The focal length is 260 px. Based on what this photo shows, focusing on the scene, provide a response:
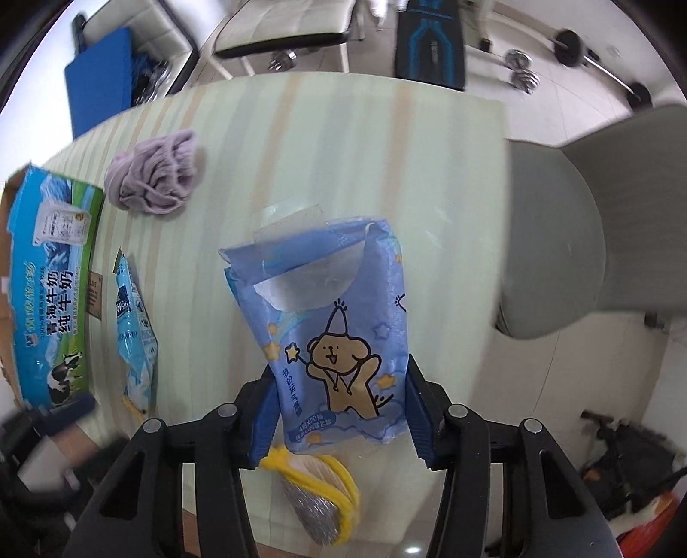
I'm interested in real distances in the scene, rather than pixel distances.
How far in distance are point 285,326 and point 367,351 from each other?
0.106 ft

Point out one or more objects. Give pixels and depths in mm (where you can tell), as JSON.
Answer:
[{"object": "grey chair", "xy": [558, 257]}, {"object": "purple cloth", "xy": [155, 176], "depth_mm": 162}, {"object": "cartoon bear", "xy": [330, 335], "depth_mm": 98}, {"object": "striped table", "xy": [343, 142], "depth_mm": 173}]

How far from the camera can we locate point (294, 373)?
0.10 metres

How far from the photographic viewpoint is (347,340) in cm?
9.8

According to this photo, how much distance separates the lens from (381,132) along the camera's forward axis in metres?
0.17

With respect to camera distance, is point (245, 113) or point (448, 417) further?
point (245, 113)

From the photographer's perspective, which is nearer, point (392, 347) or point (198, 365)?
point (392, 347)

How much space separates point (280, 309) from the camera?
0.318 ft

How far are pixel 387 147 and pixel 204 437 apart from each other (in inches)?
7.74

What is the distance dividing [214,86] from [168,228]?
0.483 ft

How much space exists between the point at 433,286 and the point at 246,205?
0.15 metres

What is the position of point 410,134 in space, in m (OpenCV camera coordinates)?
(0.053, -0.114, 0.167)

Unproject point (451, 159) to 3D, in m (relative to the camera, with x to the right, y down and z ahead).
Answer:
(0.082, -0.095, 0.164)

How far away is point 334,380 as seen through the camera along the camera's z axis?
101 mm

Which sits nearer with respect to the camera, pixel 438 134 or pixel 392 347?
pixel 392 347

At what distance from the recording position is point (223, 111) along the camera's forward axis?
0.592 ft

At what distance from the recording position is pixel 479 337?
0.559 feet

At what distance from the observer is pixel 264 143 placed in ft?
0.59
